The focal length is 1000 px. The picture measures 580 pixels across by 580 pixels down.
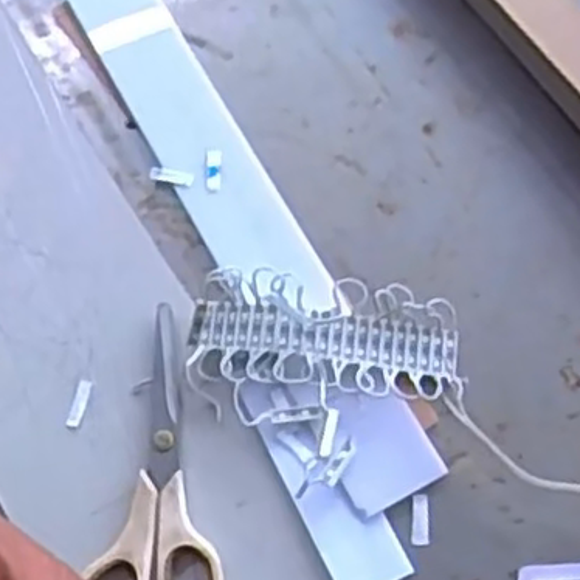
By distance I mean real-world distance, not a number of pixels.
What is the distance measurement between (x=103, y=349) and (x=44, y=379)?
3.5cm

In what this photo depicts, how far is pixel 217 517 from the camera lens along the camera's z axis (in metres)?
0.509

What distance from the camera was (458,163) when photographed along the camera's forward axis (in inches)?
22.76

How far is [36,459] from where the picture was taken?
0.523 m

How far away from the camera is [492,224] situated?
56.4cm

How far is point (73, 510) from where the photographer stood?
0.512 meters

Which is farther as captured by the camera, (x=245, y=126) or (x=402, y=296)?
(x=245, y=126)

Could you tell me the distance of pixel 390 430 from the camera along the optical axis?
0.516m

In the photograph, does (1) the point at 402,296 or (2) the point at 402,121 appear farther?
(2) the point at 402,121

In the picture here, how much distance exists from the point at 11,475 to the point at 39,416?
0.033 m

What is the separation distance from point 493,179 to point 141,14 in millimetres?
233

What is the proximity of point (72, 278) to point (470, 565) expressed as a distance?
264 mm

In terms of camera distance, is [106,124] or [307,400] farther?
[106,124]

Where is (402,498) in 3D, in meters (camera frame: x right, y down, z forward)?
(0.058, 0.107, 0.510)

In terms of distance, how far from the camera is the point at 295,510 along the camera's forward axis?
0.507 m

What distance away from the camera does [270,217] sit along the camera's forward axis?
0.551m

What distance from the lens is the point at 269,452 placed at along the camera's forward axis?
51.5 centimetres

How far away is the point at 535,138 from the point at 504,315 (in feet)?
0.358

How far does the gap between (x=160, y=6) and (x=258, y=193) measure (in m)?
0.142

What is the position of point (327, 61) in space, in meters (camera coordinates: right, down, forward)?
(0.023, -0.137, 0.608)

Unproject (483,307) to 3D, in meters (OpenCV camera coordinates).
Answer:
(0.105, 0.010, 0.547)
